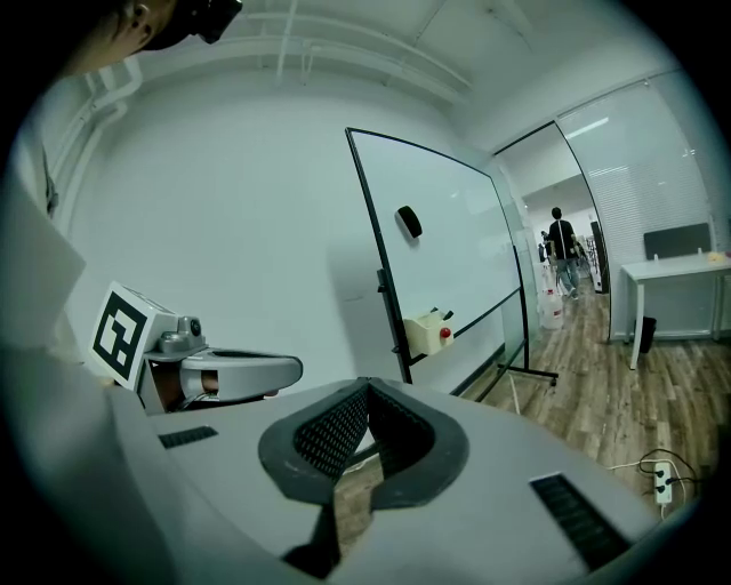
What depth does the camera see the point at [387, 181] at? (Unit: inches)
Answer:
22.1 inches
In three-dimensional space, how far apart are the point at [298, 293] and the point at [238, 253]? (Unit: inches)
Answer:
15.0 inches
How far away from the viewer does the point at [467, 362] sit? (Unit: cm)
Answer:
136.4 centimeters
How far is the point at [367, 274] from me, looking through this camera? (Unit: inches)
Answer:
40.6 inches
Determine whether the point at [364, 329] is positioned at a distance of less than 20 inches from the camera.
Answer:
no
